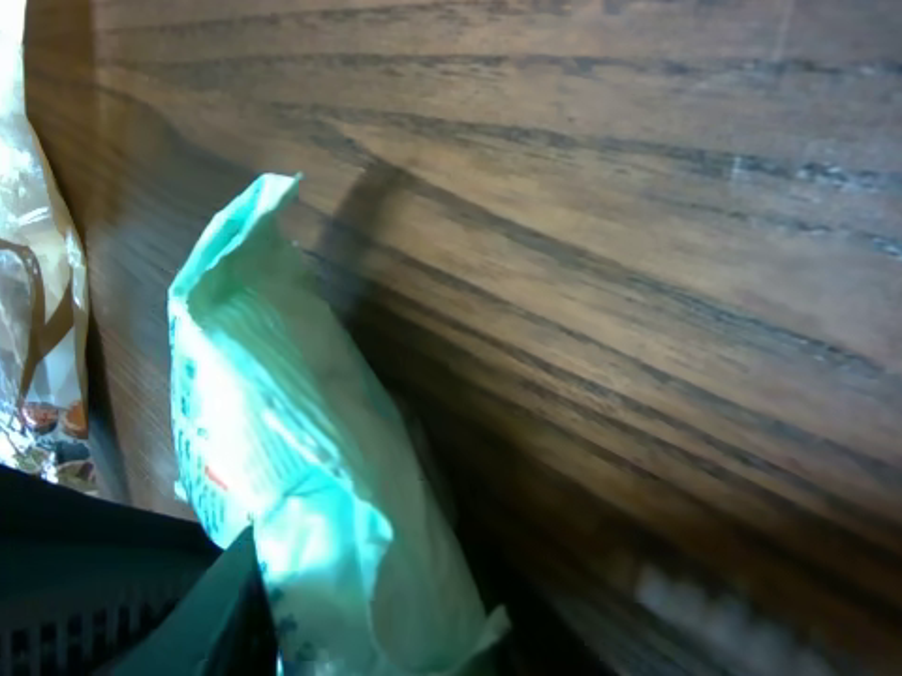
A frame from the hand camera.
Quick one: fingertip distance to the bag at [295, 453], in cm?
2.7

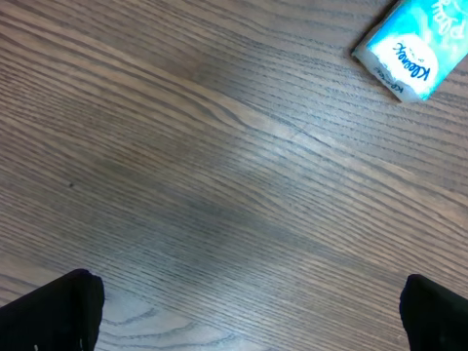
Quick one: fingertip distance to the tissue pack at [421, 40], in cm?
18.0

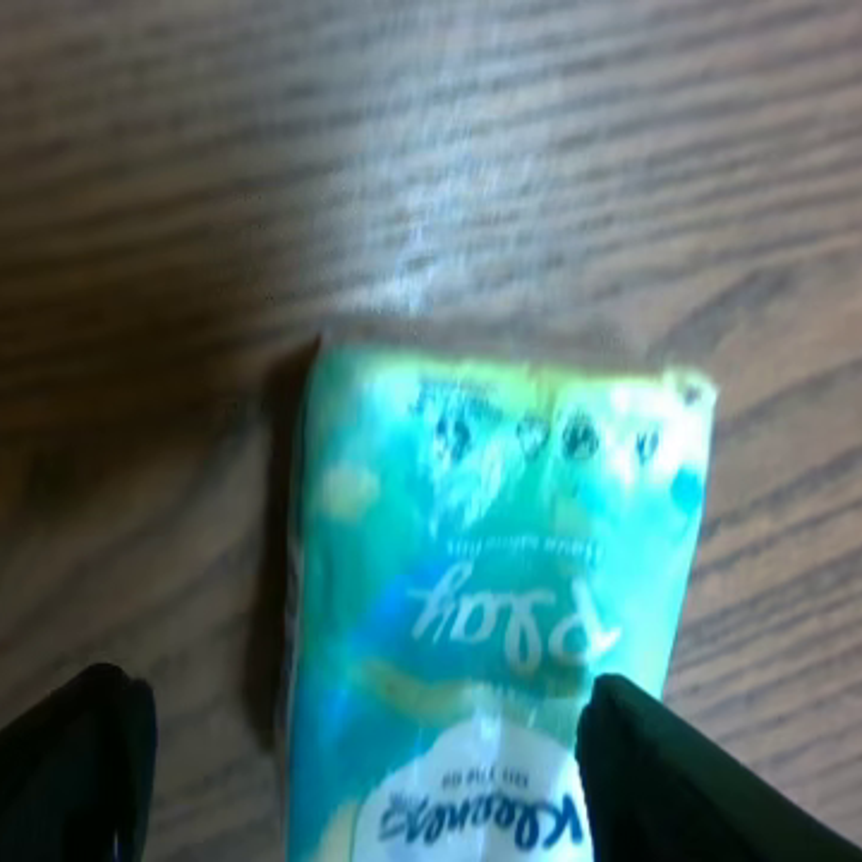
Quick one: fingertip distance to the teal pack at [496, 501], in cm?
3.1

